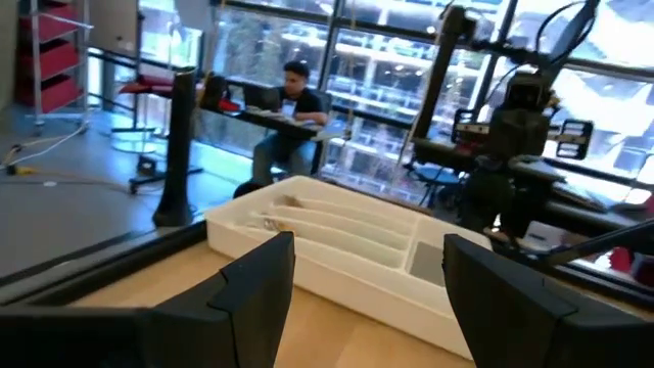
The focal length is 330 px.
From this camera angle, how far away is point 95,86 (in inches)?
150.38

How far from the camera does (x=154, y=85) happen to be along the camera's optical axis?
2542 millimetres

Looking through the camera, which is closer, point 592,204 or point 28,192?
point 592,204

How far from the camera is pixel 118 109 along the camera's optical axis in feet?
12.65

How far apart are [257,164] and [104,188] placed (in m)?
1.23

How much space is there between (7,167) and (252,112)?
217.5 centimetres

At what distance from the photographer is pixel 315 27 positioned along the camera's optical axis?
11.201ft

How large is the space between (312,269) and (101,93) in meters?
4.52

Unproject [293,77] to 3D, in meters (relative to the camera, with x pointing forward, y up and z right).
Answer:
(2.695, 0.902, -0.296)

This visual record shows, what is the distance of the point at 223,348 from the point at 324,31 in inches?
146.68

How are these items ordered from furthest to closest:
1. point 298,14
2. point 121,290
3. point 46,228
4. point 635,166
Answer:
1. point 298,14
2. point 635,166
3. point 46,228
4. point 121,290

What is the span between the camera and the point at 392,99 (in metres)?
3.34

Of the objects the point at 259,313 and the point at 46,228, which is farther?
the point at 46,228

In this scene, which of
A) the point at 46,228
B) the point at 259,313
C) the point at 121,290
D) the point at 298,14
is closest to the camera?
the point at 259,313

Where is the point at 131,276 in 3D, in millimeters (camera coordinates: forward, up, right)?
(371, -100, -224)

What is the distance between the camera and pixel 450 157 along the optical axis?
99.4 centimetres

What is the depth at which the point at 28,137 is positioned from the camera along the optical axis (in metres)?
3.24

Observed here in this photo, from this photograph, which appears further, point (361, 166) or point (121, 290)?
point (361, 166)

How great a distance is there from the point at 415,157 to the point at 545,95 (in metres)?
0.59

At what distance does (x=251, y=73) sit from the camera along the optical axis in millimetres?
3624

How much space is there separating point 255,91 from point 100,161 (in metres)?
1.84

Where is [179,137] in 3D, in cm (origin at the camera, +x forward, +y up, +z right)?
(210.4, 32.1, -96.2)

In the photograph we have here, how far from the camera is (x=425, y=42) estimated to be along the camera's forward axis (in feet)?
10.50
